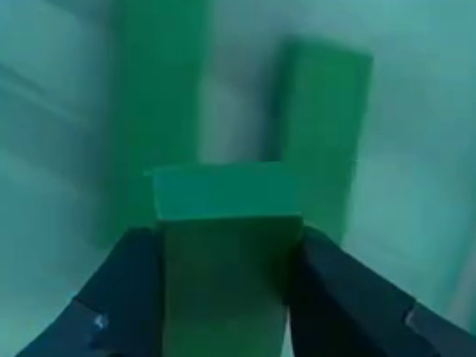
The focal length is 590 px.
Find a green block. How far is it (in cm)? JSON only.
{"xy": [327, 72], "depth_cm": 17.3}
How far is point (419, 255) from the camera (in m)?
0.191
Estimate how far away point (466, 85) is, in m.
0.192
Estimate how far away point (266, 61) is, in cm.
18.0
